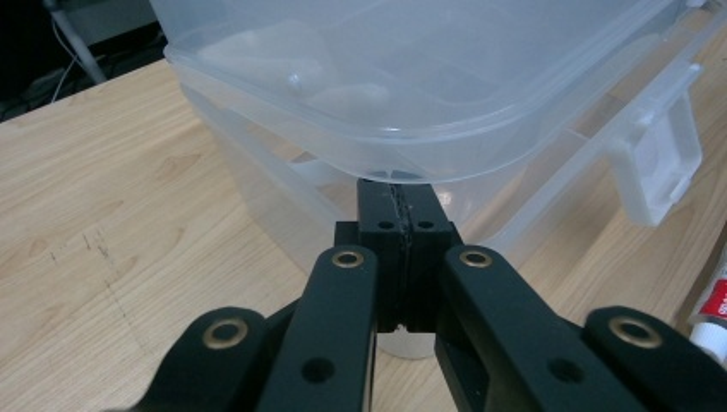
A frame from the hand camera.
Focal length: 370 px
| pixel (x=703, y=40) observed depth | 0.202 m. |
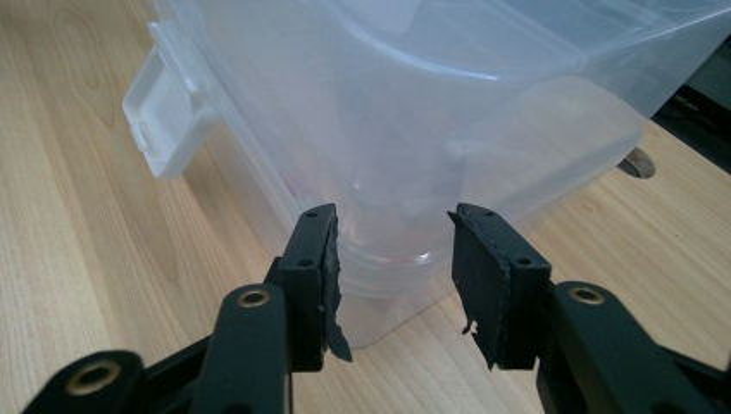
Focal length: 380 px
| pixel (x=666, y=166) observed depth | 0.359 m. |
